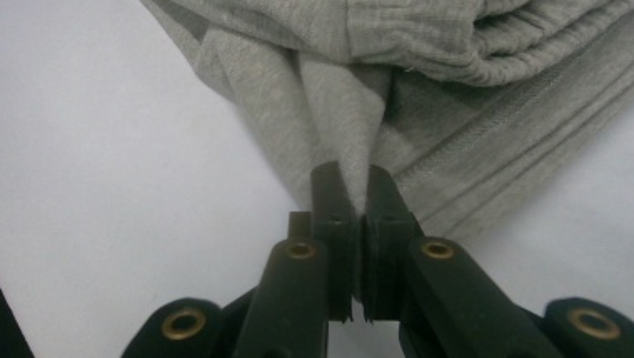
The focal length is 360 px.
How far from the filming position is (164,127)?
0.456 feet

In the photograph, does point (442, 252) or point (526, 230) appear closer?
point (442, 252)

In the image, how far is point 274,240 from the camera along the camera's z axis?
11.9 centimetres

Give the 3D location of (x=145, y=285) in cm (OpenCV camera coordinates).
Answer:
(-5.5, 3.5, 11.6)

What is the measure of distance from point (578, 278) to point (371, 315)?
0.06m

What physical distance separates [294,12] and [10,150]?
0.413 feet

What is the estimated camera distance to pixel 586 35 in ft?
0.36

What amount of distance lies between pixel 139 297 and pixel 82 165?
0.190ft

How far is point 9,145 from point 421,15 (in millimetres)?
162

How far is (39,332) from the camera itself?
11.4 centimetres

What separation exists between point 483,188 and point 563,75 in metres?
0.05

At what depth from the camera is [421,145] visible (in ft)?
0.34

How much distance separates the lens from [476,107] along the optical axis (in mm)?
106

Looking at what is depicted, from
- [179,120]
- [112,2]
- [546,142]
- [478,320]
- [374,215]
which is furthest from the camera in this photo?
[112,2]

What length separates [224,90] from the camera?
136 millimetres

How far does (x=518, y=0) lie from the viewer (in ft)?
0.36

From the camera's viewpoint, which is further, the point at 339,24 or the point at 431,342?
the point at 339,24

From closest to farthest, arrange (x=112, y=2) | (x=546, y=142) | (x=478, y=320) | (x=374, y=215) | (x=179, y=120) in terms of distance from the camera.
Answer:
(x=478, y=320)
(x=374, y=215)
(x=546, y=142)
(x=179, y=120)
(x=112, y=2)

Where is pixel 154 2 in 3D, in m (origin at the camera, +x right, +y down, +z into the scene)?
(-0.075, -0.081, 0.162)

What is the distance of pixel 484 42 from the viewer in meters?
0.10

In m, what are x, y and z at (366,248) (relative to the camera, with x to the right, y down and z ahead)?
(0.011, 0.016, 0.083)

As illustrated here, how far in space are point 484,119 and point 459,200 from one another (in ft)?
0.09

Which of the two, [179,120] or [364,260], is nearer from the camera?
[364,260]
